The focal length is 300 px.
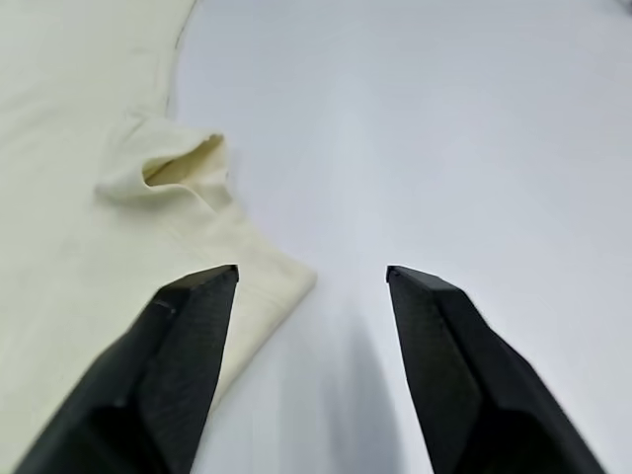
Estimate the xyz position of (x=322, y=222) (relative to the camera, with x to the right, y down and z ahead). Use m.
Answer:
(0.004, -0.017, 0.170)

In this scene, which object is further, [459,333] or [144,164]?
[144,164]

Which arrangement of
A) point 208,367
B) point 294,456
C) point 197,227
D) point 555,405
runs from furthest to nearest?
point 197,227 → point 294,456 → point 208,367 → point 555,405

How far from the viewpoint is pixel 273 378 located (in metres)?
0.131

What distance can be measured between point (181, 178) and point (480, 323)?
167mm

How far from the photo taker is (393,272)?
9.9cm

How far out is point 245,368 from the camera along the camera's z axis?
133 millimetres

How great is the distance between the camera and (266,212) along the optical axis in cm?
17.3

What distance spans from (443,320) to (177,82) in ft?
0.834

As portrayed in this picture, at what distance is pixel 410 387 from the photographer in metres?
0.083

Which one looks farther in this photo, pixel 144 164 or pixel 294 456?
pixel 144 164

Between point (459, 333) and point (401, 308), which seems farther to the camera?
point (401, 308)

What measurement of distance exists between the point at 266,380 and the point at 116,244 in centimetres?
10.9

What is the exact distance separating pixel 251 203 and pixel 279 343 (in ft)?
0.271

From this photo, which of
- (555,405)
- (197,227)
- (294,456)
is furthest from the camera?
(197,227)

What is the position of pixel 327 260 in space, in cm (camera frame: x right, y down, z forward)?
(0.6, 0.4, 15.8)

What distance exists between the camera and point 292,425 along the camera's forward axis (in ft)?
0.400

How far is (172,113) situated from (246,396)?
193mm

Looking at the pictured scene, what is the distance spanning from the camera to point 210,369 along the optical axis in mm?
81

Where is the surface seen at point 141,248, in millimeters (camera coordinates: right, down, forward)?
(-93, -2, 161)

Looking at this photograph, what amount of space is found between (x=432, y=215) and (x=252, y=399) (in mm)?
133

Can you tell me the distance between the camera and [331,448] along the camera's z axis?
0.118 meters

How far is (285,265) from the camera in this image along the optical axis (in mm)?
154
